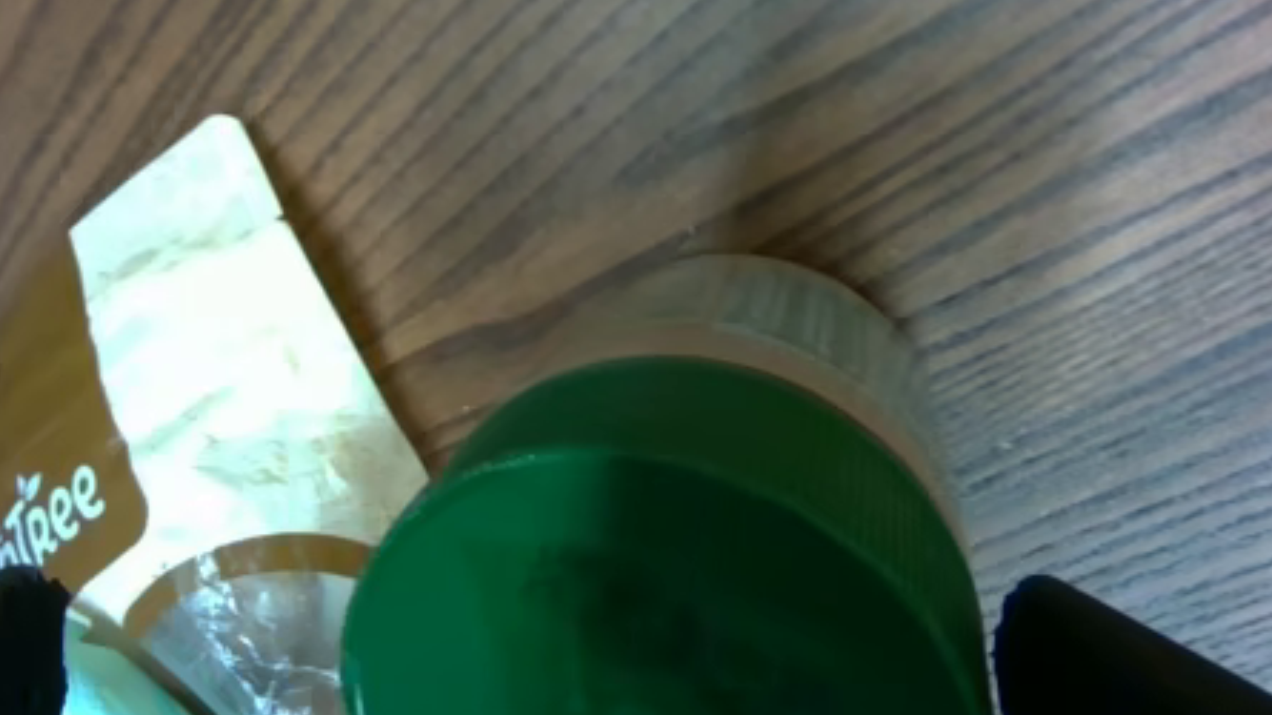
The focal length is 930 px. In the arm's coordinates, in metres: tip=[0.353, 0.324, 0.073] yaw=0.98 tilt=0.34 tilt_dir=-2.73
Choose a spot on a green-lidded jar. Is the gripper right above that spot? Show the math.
Green-lidded jar: pixel (661, 613)
Where the gripper would land: (553, 619)
Error right in the picture ~ 0.012 m
Error up in the picture ~ 0.006 m
Picture right, in the arm's axes = (cos(yaw), sin(yaw)) = (cos(0.98), sin(0.98)) = (0.557, 0.830)
Picture up, in the arm's axes = (-sin(yaw), cos(yaw)) = (-0.830, 0.557)
Move = error right * picture right + error up * picture up = 0.012 * (0.557, 0.830) + 0.006 * (-0.830, 0.557) = (0.002, 0.013) m
New position = tip + move = (0.353, 0.324) + (0.002, 0.013) = (0.355, 0.337) m
Length of the move = sqrt(0.002**2 + 0.013**2) = 0.013 m
Lined up (within 0.02 m)? 0.013 < 0.02, so yes
